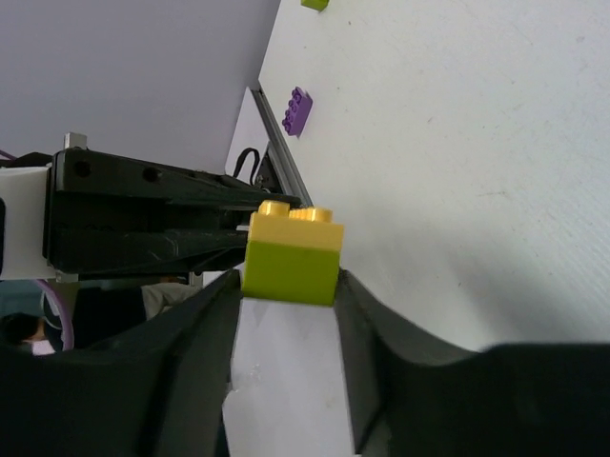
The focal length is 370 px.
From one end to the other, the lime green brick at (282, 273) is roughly 3.2 centimetres.
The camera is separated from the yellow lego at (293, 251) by 12.7 centimetres.
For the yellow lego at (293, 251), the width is 3.1 centimetres.
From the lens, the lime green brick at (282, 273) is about 12.7 centimetres away.
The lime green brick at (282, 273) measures 1.9 centimetres across.
